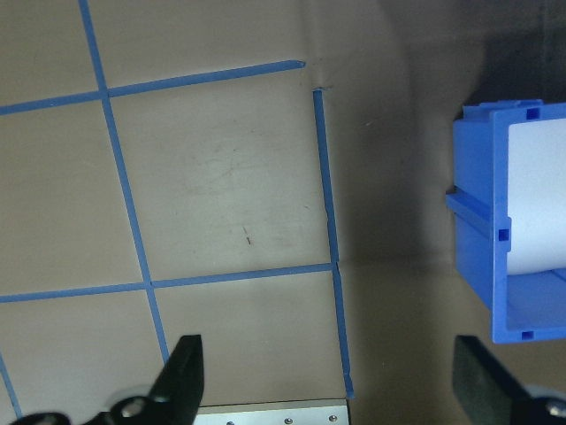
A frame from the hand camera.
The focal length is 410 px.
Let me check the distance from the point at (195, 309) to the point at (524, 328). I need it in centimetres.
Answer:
37.2 cm
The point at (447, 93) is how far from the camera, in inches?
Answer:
17.3 in
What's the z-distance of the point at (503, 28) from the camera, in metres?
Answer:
0.420 m
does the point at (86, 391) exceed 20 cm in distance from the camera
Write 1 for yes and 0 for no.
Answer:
1
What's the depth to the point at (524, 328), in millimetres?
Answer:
361 mm
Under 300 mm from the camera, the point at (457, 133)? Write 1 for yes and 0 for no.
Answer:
0
